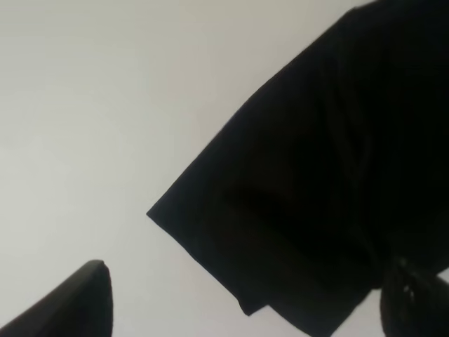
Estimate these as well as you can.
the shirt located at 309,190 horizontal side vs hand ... Right.
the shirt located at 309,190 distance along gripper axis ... 5.0 in.
